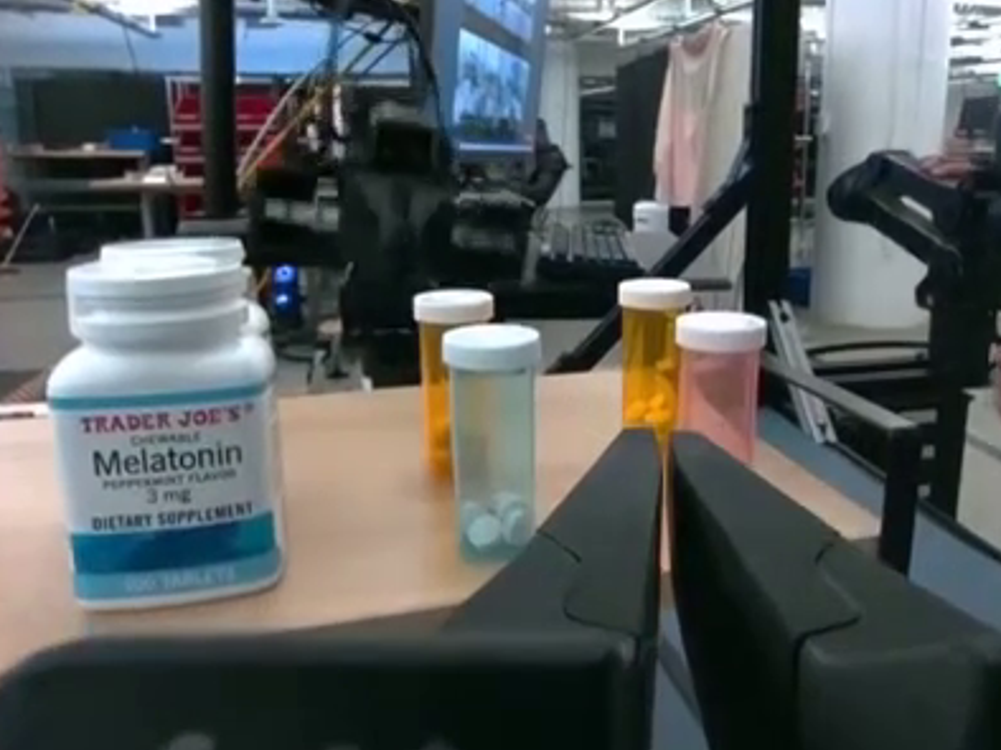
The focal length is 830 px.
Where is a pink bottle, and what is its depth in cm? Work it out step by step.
Location: (720, 336)
Edges: (679, 388), (755, 388)
Span in pixels = 755 - 679 = 76 px
True span ≈ 2.7 cm
Distance from the camera = focal length * true span / span in pixels = 830 * 2.7 / 76 = 29.5 cm
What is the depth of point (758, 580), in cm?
6.6
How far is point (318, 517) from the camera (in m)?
0.30
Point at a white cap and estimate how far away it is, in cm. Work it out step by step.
Location: (489, 349)
Edges: (443, 348), (539, 348)
Span in pixels = 539 - 443 = 96 px
True span ≈ 3.1 cm
Distance from the camera = focal length * true span / span in pixels = 830 * 3.1 / 96 = 26.8 cm
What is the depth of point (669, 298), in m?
0.30
